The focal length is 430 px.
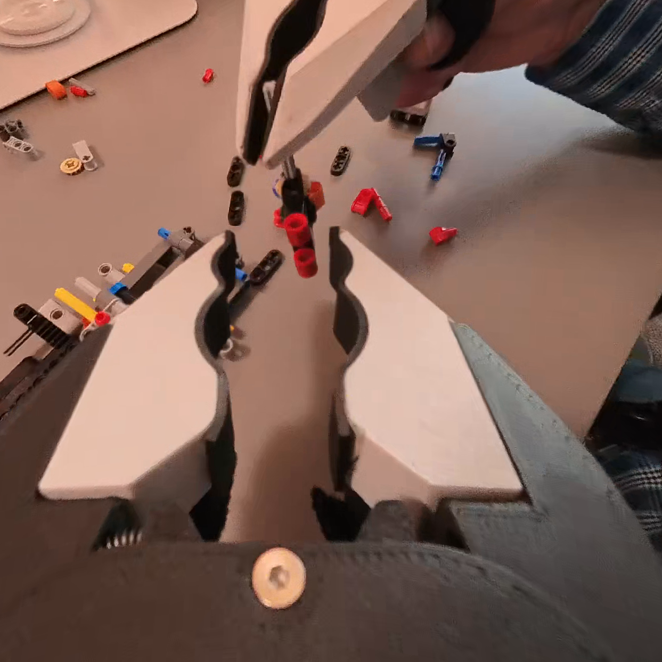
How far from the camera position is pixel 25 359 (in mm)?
184

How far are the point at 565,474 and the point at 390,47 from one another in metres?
0.11

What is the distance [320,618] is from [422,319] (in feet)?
0.20

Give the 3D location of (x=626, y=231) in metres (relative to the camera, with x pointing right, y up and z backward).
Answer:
(0.161, 0.058, -0.254)

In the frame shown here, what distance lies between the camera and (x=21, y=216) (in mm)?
224

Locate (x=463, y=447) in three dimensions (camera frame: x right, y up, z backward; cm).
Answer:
(2.0, -1.7, -7.4)

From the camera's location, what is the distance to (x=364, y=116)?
0.916 feet

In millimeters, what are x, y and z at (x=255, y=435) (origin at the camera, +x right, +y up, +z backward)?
(-34, -43, -190)

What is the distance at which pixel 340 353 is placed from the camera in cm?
20.9

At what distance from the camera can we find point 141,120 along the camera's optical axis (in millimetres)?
263

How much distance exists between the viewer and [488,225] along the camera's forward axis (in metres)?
0.25

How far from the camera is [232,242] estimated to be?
12.0cm

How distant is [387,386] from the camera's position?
82mm

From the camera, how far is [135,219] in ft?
0.76
